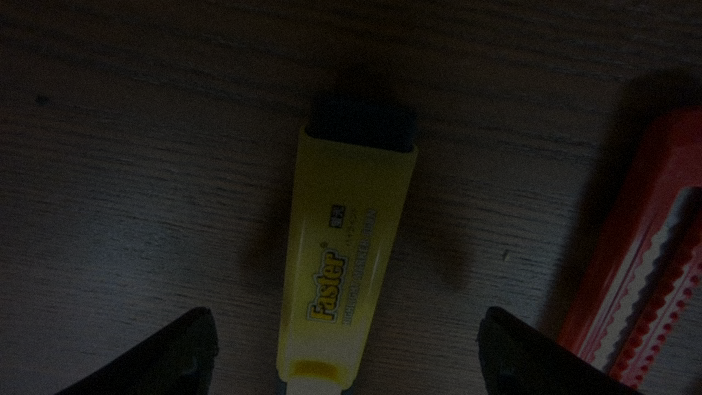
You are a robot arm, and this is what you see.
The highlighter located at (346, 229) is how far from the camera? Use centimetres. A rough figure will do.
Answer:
8
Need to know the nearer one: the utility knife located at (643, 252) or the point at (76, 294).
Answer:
utility knife located at (643, 252)
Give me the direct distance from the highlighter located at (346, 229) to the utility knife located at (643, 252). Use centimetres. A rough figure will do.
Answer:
7
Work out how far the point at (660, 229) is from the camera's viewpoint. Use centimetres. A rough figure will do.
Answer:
8
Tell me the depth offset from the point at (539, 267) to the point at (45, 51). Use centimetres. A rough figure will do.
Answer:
-2
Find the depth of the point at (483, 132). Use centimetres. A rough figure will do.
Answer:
8
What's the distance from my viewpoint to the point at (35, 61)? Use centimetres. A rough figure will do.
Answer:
8
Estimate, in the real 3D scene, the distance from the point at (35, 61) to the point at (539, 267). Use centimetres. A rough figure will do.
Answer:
14
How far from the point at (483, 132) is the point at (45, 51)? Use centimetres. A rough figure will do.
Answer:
10
